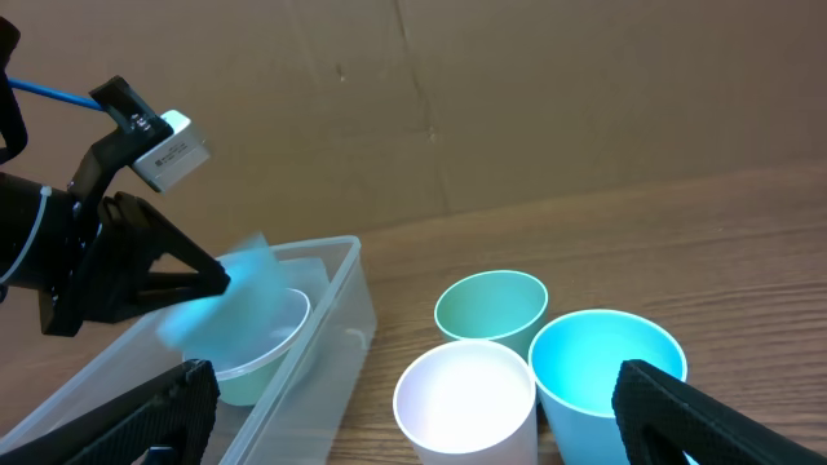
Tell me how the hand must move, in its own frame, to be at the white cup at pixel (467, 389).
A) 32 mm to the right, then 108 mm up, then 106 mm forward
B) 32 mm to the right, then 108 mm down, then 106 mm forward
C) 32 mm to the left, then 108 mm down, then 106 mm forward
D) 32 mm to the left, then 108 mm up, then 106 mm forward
B
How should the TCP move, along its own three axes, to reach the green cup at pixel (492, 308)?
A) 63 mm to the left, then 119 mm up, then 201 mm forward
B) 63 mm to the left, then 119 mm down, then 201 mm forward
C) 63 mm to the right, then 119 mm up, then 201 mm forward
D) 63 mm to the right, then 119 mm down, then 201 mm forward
D
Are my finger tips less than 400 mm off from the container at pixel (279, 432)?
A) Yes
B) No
A
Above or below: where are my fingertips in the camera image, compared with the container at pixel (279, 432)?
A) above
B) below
A
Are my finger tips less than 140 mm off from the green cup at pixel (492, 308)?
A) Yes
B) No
B
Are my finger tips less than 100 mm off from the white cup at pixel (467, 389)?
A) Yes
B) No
B
